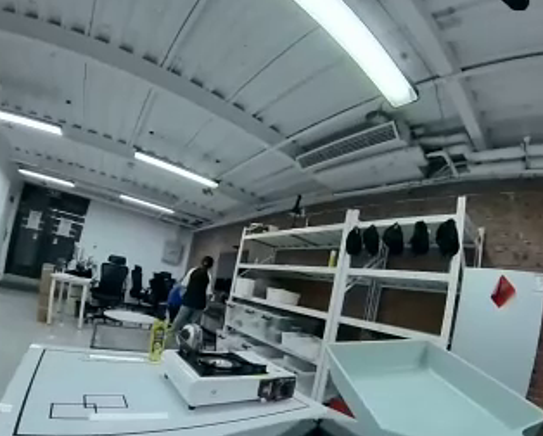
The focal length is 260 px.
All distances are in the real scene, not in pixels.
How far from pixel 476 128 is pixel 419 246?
112.7cm

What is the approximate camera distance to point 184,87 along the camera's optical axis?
2.547m

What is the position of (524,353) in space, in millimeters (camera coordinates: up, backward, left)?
(-673, -915, -1431)

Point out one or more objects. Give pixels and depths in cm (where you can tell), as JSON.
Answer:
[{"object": "pan", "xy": [431, 395]}, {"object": "table", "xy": [80, 419], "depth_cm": 35.5}, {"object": "stove", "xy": [215, 369], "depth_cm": 60.6}]

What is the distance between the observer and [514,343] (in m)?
0.989

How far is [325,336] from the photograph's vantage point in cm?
210.3

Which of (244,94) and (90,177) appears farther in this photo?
(90,177)

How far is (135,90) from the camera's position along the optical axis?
2.832m

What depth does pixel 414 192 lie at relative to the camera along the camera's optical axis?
2670mm

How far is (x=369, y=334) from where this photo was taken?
2.183 m

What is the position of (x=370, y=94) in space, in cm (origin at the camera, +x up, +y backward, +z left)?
(113.1, -222.1, -83.0)

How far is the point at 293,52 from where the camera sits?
205.5cm

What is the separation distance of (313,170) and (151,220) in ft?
13.282

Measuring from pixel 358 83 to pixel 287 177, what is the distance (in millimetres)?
2114

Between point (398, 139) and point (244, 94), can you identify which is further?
point (244, 94)

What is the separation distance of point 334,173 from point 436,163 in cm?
113.7

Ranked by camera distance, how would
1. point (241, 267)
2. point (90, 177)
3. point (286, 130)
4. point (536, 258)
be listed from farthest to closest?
1. point (90, 177)
2. point (241, 267)
3. point (286, 130)
4. point (536, 258)

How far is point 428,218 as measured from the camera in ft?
5.723
